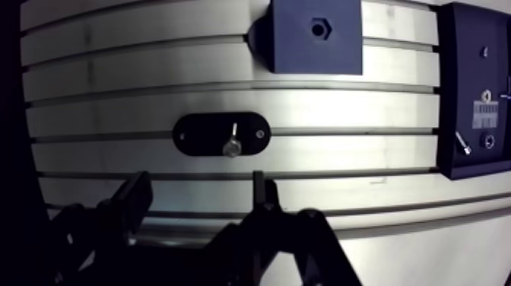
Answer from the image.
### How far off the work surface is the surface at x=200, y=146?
1.6 cm

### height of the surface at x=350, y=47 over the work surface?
7.0 cm

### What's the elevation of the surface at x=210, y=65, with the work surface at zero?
0.0 cm

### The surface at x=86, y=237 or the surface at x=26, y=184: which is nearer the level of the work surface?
The surface at x=26, y=184

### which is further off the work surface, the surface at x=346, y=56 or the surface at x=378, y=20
The surface at x=346, y=56

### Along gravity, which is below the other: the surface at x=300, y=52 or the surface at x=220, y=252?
The surface at x=300, y=52

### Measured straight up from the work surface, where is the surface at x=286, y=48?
7.0 cm

